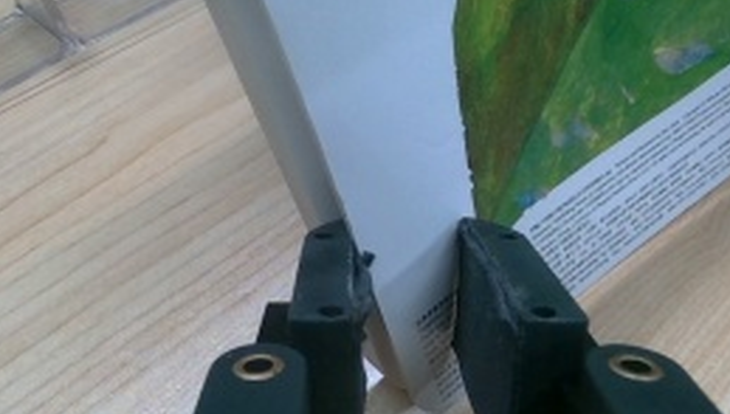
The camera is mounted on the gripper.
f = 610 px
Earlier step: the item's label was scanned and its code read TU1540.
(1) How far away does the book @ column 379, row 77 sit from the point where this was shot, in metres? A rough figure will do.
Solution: 0.08
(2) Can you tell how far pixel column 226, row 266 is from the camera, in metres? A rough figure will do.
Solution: 0.16
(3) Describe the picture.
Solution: A black two-jaw gripper is at a white page of an open book with a green illustration and printed text, above a light wood surface with a clear plastic item in the corner.
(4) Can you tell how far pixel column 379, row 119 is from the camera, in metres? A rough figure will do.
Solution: 0.08
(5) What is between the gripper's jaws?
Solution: A page of an open book is between the two black jaws.
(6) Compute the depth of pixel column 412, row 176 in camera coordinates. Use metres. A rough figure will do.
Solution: 0.09
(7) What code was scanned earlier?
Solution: TU1540
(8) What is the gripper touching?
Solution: A white book page
